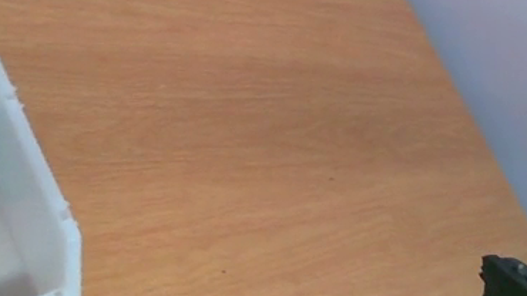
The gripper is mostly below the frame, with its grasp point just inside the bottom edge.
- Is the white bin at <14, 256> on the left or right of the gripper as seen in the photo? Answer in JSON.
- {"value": "left"}
